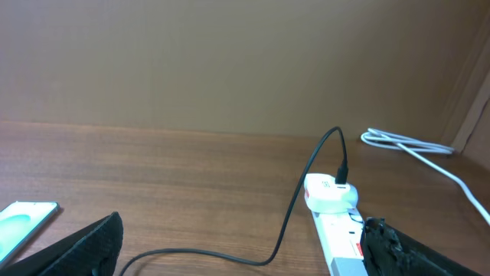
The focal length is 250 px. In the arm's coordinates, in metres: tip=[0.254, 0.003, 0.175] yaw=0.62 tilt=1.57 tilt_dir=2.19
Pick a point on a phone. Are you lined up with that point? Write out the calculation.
Phone: at (24, 215)
Going straight down, the gripper lands: below the picture
Offset right in the picture ≈ -0.287 m
Offset up in the picture ≈ 0.184 m
Picture right, in the arm's axes = (cos(yaw), sin(yaw)) = (cos(0.62), sin(0.62)) = (0.814, 0.581)
Picture up, in the arm's axes = (-sin(yaw), cos(yaw)) = (-0.581, 0.814)
Move = offset right × picture right + offset up × picture up = -0.287 × (0.814, 0.581) + 0.184 × (-0.581, 0.814) = (-0.341, -0.017) m
Target = tip + move = (0.254, 0.003) + (-0.341, -0.017) = (-0.087, -0.014) m
Length of the move = √((-0.341)² + (-0.017)²) = 0.341 m
Lined up (within 0.02 m)? 0.341 ≥ 0.02, so no
